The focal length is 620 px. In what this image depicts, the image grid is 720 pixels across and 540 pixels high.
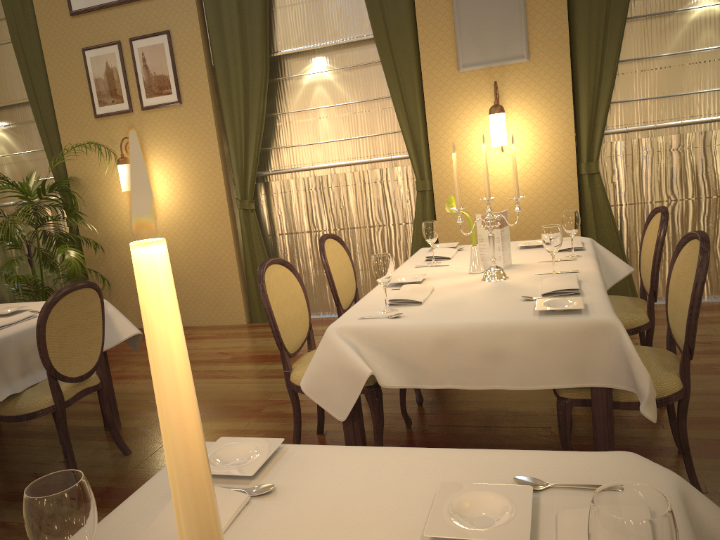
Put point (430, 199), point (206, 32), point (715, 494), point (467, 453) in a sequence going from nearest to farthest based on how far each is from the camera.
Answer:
point (467, 453)
point (715, 494)
point (430, 199)
point (206, 32)

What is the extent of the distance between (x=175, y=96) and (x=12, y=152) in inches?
85.7

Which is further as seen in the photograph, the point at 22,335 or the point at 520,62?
the point at 520,62

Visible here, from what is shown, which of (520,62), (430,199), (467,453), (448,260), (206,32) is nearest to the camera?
(467,453)

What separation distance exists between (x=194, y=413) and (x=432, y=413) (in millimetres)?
3098

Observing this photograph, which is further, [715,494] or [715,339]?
[715,339]

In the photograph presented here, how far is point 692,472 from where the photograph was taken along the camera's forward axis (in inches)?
89.0

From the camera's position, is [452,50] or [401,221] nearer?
[452,50]

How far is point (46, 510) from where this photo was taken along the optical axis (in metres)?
0.80

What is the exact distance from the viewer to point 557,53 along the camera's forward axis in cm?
449

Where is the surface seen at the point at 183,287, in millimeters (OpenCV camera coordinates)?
(-1645, 161, 5825)

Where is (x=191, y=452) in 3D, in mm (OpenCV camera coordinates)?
(-79, 86, 294)

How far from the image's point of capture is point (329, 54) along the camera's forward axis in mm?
5212

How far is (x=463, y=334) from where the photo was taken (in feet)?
7.15

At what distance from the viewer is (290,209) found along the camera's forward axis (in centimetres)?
554

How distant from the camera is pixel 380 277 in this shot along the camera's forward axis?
2.39 m

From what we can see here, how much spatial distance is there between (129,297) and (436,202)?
3.14 meters

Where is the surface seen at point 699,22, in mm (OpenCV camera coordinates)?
(2394, -1749, 4399)

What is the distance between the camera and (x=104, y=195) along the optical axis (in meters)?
5.87

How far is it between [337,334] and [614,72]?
3.28 metres

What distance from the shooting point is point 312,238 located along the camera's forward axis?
5539 millimetres

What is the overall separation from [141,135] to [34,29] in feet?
4.75

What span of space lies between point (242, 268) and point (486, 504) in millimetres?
4842
